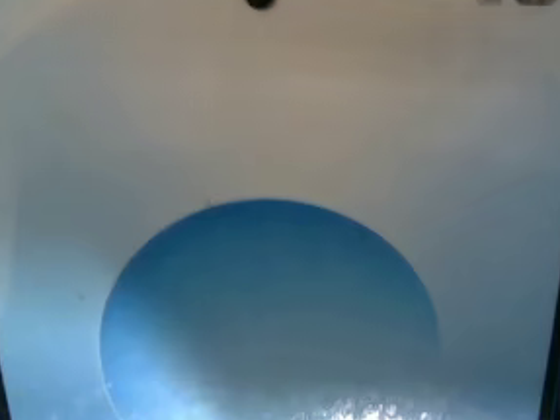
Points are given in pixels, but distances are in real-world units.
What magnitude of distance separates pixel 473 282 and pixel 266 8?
0.040 metres

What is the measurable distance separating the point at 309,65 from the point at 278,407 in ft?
0.142

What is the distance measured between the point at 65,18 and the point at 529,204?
0.183 ft

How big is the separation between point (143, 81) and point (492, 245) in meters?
0.044

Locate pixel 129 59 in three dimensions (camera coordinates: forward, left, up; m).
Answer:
(0.070, 0.016, 0.016)

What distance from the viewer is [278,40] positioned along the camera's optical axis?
6.9cm

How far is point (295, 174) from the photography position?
7.3 cm

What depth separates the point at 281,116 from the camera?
0.071 metres

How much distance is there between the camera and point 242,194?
74mm

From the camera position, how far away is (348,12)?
0.067 meters

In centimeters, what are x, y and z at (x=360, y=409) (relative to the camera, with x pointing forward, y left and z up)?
(8.2, -1.0, -2.6)

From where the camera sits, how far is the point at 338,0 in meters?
0.067

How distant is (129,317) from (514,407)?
51 mm

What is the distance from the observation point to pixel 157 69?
7.0 cm

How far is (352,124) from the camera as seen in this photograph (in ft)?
0.232

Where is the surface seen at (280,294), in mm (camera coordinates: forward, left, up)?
(77, 0, -10)

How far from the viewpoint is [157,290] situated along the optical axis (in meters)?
0.078

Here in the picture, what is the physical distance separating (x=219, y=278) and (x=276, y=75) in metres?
0.025
